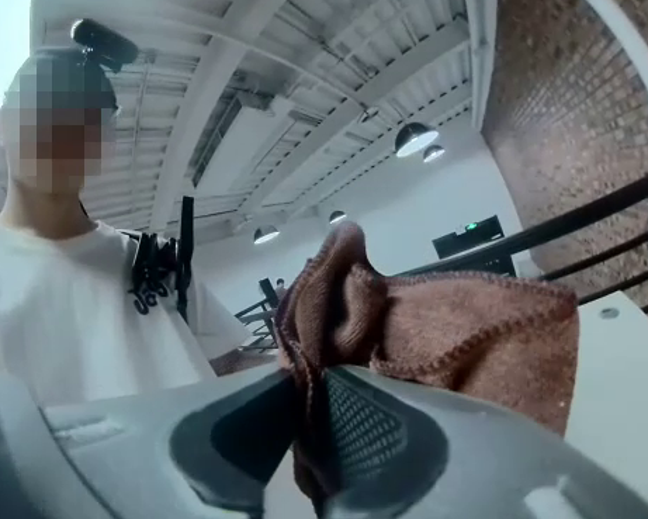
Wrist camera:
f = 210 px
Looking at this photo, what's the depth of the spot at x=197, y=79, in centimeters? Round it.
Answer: 116
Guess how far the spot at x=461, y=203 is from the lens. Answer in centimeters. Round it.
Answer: 482
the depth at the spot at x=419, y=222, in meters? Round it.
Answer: 5.51
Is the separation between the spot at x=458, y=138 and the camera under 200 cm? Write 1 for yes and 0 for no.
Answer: 0
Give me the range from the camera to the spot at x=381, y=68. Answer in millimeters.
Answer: 1964
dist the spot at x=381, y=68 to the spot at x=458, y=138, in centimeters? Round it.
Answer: 355
